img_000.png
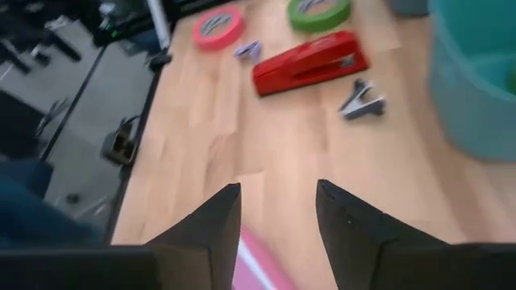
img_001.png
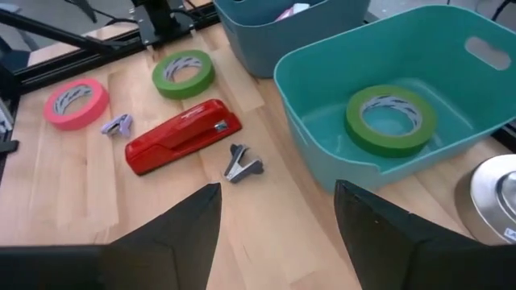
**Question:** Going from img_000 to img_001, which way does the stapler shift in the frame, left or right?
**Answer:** Left

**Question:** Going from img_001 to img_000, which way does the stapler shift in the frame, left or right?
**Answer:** Right

